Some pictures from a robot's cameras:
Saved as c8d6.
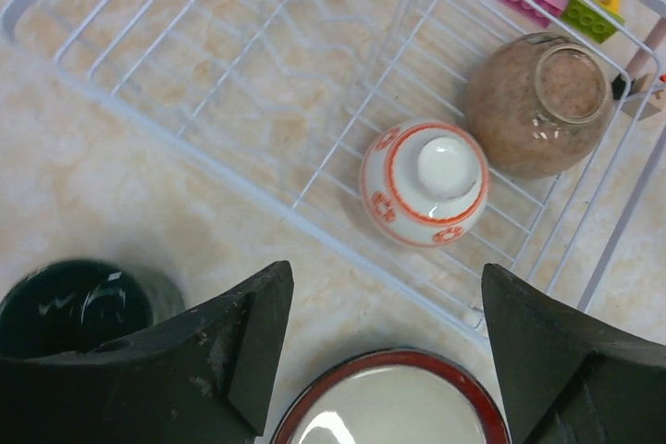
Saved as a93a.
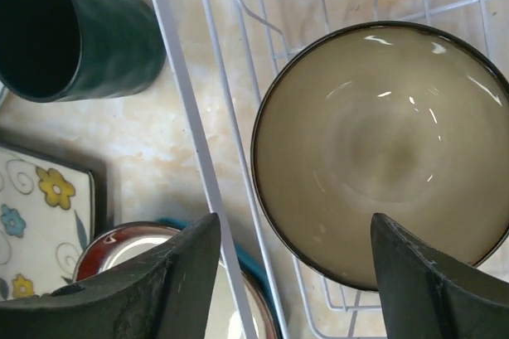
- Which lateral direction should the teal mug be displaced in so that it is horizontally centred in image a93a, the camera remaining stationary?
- Right
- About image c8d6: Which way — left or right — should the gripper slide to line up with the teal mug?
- Left
